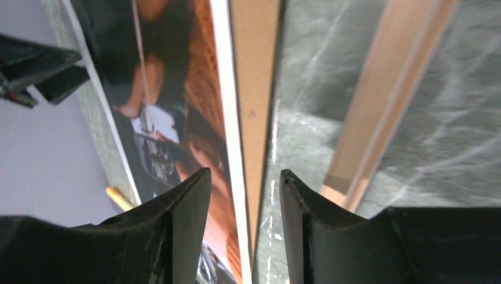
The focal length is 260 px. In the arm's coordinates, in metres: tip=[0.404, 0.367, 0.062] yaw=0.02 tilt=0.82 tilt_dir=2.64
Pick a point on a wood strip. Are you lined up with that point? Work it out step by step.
Wood strip: pixel (416, 19)
Where the gripper would land if lowered vertically: (292, 144)
Offset right in the picture: about 0.057 m
Offset up in the picture: about 0.082 m
Picture right, in the arm's axes = (cos(yaw), sin(yaw)) = (cos(0.02), sin(0.02)) = (1.000, 0.020)
Picture up, in the arm's axes = (-sin(yaw), cos(yaw)) = (-0.020, 1.000)
Move = offset right * picture right + offset up * picture up = 0.057 * (1.000, 0.020) + 0.082 * (-0.020, 1.000) = (0.055, 0.083) m
Target = tip + move = (0.404, 0.367) + (0.055, 0.083) = (0.459, 0.450) m
Length of the move = sqrt(0.055^2 + 0.083^2) = 0.100 m
Lined up (within 0.02 m)? 0.100 >= 0.02, so no
